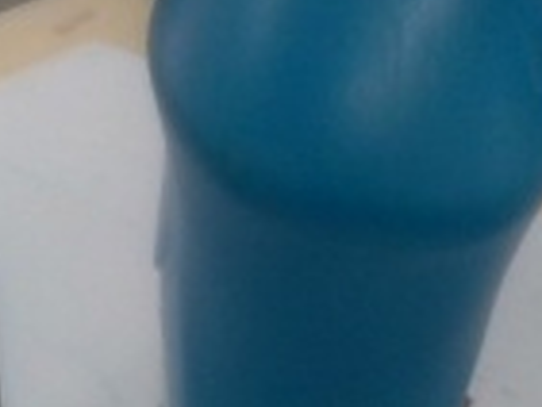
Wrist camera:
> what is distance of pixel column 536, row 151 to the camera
9.0 cm
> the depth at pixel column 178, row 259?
10.3 cm
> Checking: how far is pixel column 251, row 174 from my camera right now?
8.6 cm
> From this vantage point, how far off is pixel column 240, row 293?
9.4 cm
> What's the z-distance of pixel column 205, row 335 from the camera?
10.1 cm
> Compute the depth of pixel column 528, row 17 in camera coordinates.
9.1 cm
